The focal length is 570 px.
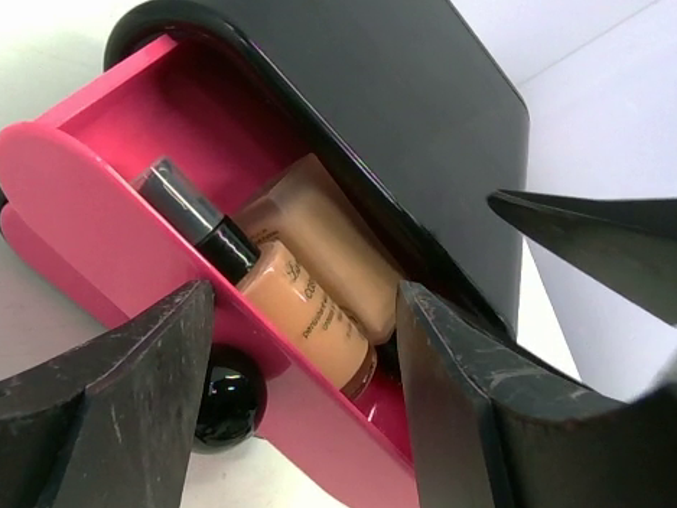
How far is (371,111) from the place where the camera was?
20.0 cm

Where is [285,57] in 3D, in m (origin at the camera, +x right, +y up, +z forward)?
(-0.017, 0.062, 0.175)

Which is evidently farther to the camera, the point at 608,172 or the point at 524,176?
the point at 608,172

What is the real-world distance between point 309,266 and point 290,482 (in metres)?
0.209

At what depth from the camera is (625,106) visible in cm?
75.0

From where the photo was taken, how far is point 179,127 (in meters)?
0.186

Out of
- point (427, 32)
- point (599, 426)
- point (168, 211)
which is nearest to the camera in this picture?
point (599, 426)

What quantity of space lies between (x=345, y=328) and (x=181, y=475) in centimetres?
7.5

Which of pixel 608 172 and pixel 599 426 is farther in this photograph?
pixel 608 172

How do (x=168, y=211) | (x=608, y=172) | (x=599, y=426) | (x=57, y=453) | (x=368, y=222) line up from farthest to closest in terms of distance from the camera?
(x=608, y=172) > (x=368, y=222) > (x=168, y=211) > (x=57, y=453) > (x=599, y=426)

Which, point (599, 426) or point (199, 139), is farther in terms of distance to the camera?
point (199, 139)

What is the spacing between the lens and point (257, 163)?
205 millimetres

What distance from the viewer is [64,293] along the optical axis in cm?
28.7

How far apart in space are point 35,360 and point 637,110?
0.755 metres

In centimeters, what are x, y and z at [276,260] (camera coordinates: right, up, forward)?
(-1.8, -0.2, 16.8)

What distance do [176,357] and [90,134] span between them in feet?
0.272

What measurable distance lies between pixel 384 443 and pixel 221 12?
0.446ft

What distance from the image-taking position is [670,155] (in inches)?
28.19

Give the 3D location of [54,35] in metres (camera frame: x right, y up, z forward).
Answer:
(-0.177, 0.137, 0.341)

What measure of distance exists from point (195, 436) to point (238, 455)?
0.624ft

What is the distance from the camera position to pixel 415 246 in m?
0.194

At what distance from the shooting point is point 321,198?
19.5 cm

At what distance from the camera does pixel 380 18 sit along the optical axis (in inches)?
9.23
